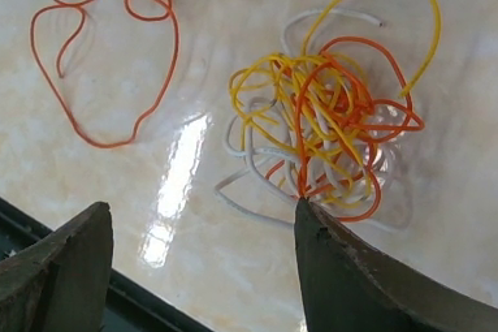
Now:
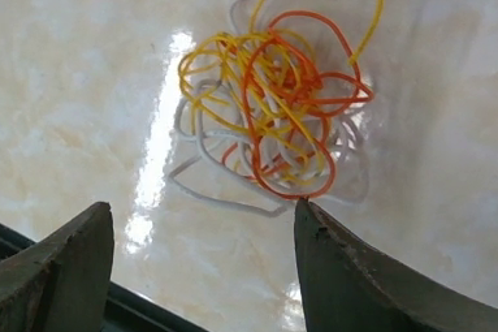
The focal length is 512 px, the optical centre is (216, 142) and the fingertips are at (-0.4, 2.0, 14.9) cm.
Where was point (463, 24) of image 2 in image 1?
out of view
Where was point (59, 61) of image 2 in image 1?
[110, 69]
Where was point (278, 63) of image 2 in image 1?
[330, 86]
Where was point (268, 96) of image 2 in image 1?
[319, 118]
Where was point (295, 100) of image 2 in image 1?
[347, 124]
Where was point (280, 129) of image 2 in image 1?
[328, 151]
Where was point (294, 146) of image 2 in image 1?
[340, 169]
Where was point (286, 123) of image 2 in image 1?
[336, 145]
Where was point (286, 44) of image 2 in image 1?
[341, 69]
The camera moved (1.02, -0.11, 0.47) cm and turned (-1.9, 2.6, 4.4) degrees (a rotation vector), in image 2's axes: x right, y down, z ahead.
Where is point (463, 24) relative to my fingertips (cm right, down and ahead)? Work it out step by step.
Same point in image 1: out of view, so can't triangulate
Depth ≈ 19.9 cm
Right of the camera = (x − centre x) × depth ÷ focal length = (463 − 216) × 19.9 ÷ 512 = 9.6 cm
Down from the camera = (y − centre y) × depth ÷ focal length = (24 − 142) × 19.9 ÷ 512 = -4.6 cm
From the fingertips = (right, down, depth) − fingertips = (9.6, -4.6, 19.9) − (-0.4, 2.0, 14.9) = (10.0, -6.6, 5.0) cm
Is that point where the fingertips would close? no
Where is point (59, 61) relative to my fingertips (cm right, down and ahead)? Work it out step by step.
Same point in image 1: (110, 69)
Lens distortion: small
Corrected for the turn = (110, 69) rotated by (1.9, -2.6, -4.4) degrees = (79, 60)
Parallax in x = 79 − 59 = 20 px
Pixels from centre = 79 − 216 = -137 px
Depth = (focal length × move right − pixels from centre × move ahead) ÷ parallax = (512 × 1.02 − (-137) × 0.47) ÷ 20 = (522.24 − (-64.39)) ÷ 20 = 586.63 ÷ 20 = 29.3 cm
Right of the camera = (x − centre x) × depth ÷ focal length = (59 − 216) × 29.3 ÷ 512 = -9.0 cm
Down from the camera = (y − centre y) × depth ÷ focal length = (61 − 142) × 29.3 ÷ 512 = -4.6 cm
From the fingertips = (right, down, depth) − fingertips = (-9.0, -4.6, 29.3) − (-0.4, 2.0, 14.9) = (-8.6, -6.6, 14.4) cm
Is that point where the fingertips would close? no
